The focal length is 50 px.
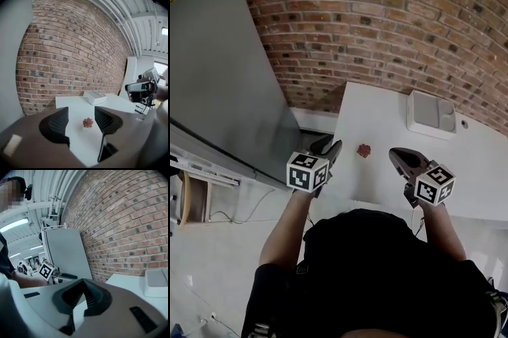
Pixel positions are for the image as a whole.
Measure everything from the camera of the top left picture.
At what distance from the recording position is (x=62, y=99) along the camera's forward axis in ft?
1.588

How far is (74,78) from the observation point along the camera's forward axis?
0.550 m

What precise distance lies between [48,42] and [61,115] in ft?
1.869

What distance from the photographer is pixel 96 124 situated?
28.5 cm

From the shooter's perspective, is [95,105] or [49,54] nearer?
[49,54]

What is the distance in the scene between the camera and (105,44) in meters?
0.644

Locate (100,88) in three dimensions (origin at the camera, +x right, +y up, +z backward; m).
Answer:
(0.303, -0.080, -0.865)

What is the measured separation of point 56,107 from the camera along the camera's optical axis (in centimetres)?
35.0

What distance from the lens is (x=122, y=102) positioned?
717 mm

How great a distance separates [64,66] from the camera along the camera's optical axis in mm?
459

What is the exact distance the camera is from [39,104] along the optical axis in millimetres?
414

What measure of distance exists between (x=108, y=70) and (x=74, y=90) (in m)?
0.705

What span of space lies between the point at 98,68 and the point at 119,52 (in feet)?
2.944

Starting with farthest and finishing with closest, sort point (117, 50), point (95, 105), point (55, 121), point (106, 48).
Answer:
point (117, 50)
point (106, 48)
point (95, 105)
point (55, 121)

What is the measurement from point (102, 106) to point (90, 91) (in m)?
0.257

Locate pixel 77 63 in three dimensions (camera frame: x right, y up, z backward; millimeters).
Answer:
(-73, 226, -518)

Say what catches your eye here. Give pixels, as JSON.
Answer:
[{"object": "flower", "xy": [87, 122]}]

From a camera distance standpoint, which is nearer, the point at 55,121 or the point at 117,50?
the point at 55,121
